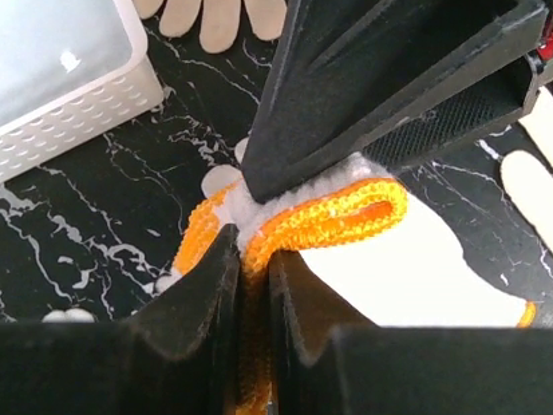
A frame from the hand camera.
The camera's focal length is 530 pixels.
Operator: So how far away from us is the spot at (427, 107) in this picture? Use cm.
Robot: About 12.3 cm
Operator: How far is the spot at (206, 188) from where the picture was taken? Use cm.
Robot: About 37.9 cm
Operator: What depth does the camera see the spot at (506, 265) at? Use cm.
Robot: About 36.0 cm
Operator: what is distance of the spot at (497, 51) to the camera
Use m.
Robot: About 0.109 m
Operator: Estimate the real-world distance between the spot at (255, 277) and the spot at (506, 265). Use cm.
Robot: About 29.2 cm
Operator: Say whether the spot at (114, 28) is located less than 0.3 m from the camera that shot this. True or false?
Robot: False
